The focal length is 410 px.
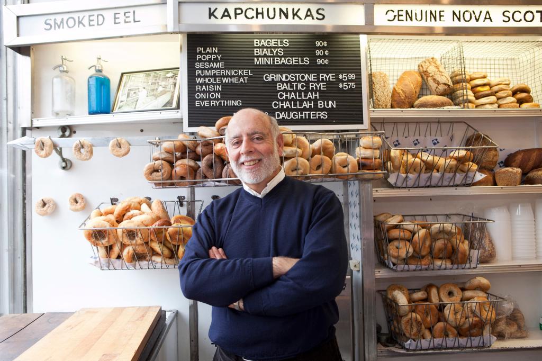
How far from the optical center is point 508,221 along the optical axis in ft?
8.11

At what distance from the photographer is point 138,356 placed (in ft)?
5.19

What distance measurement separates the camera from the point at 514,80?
276 centimetres

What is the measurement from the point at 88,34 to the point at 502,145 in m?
2.55

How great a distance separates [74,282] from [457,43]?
2.74 m

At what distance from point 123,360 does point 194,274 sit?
0.39 meters

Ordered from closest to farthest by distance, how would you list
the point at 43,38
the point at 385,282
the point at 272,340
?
the point at 272,340, the point at 43,38, the point at 385,282

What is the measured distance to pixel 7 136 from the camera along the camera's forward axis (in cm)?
247

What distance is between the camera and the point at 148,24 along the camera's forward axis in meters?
2.08

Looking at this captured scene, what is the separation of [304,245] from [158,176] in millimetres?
800

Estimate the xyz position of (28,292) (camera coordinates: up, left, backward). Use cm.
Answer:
(-66, 143, -244)

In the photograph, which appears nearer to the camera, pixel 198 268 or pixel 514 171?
pixel 198 268

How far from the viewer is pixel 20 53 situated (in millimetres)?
2383

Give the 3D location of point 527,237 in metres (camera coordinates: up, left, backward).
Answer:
(-0.34, -1.53, -2.46)

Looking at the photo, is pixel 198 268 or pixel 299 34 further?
pixel 299 34

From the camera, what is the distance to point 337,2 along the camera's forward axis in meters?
2.10

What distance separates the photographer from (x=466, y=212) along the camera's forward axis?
8.55 feet

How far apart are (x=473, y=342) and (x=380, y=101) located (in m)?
1.42

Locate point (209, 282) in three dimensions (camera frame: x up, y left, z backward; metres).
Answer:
(-0.36, 0.22, -1.45)

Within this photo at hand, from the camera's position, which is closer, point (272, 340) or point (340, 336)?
point (272, 340)

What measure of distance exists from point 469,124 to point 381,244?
3.36 feet

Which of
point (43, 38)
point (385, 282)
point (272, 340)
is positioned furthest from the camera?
point (385, 282)

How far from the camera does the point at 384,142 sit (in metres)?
2.02
